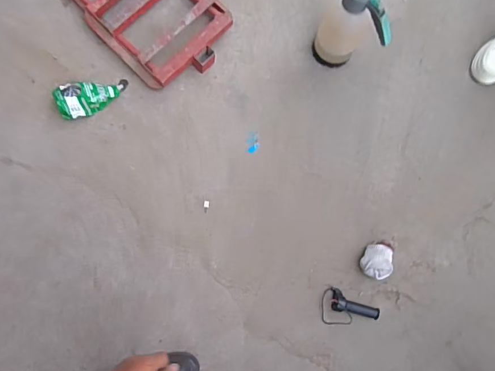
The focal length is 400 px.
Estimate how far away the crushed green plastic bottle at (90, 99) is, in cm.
122.2
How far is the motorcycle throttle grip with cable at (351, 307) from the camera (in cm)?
116.9
